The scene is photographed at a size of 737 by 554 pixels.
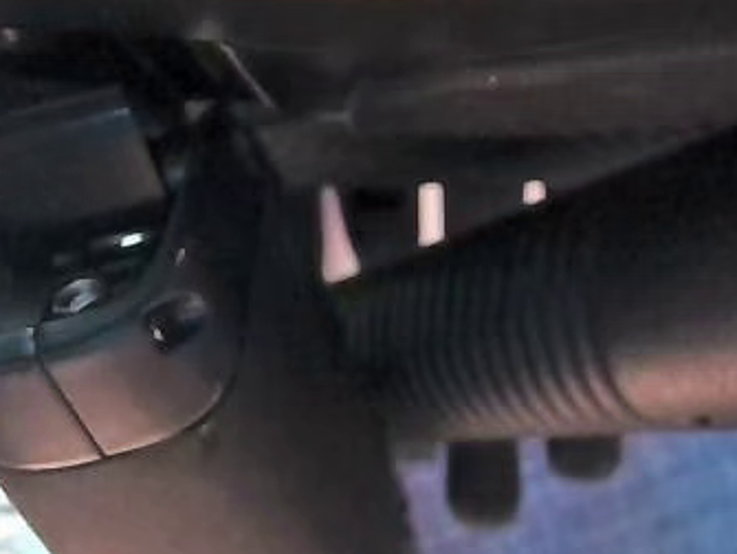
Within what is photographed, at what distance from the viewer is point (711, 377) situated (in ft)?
0.222

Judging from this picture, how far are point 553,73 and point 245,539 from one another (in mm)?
56

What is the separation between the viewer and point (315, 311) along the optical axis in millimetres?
78

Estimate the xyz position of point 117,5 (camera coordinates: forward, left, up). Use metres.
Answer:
(0.053, 0.018, 0.019)

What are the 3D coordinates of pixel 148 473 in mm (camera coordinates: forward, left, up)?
(64, 22, -19)

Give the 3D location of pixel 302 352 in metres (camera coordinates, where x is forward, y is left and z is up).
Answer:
(0.074, 0.007, -0.009)

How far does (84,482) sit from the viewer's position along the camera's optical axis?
0.208 feet

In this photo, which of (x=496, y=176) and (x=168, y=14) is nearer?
(x=168, y=14)

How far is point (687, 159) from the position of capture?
0.072 m

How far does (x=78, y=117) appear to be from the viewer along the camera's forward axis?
0.059 meters

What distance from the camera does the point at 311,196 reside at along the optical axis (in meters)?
0.085

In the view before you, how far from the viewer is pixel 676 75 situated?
58 millimetres

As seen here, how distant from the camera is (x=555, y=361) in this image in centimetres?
7.7

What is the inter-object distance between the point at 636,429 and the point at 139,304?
0.057m

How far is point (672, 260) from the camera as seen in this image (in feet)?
0.228

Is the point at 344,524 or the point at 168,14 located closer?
the point at 168,14

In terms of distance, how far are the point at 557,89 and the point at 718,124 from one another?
2.0 centimetres

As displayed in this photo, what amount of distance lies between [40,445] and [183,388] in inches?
0.55

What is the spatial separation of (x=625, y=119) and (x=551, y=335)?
2.5cm

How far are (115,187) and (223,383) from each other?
0.78 inches

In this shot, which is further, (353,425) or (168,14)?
(353,425)
